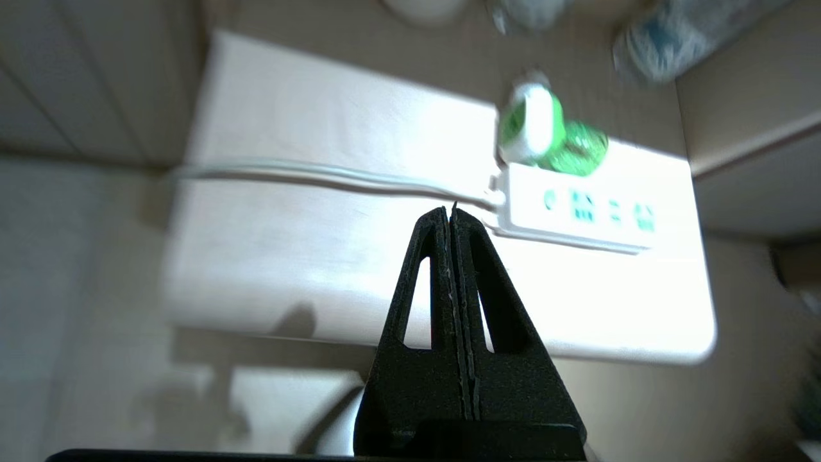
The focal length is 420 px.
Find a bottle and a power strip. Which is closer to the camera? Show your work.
Bottle: at (674, 37), depth ≈ 39.4 cm
Power strip: at (562, 209), depth ≈ 33.4 cm
Depths: 33.4 < 39.4
Closer: power strip
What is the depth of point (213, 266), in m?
0.26
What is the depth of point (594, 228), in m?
0.34
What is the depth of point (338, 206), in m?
0.30
